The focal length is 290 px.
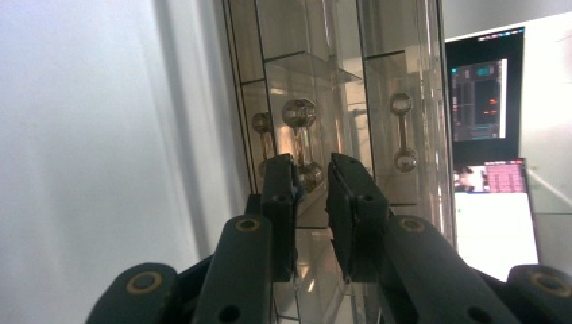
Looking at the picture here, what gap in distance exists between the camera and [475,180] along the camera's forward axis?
56.36 inches

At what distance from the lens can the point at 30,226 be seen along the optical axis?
0.080m

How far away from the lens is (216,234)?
0.147 m

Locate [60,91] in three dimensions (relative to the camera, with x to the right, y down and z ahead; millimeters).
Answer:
(-68, -21, 88)

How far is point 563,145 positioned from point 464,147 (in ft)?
2.471

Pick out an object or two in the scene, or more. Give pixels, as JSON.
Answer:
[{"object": "clear dumbbell-shaped handle", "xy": [300, 138]}]

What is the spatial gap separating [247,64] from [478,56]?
1.873m

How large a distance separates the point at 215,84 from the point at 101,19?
2.34 inches

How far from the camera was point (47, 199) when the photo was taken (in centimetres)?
8.4

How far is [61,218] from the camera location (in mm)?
86

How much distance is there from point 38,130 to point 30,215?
0.024 m

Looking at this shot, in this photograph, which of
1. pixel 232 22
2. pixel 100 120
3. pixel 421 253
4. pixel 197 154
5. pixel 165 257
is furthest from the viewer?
pixel 232 22

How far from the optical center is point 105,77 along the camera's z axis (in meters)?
0.101

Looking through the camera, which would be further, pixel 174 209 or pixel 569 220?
pixel 569 220

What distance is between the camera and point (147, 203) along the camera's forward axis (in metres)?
0.113

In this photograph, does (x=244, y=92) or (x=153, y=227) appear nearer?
(x=153, y=227)

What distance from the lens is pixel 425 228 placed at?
0.230ft

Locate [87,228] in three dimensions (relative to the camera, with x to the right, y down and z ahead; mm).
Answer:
(-63, 21, 93)
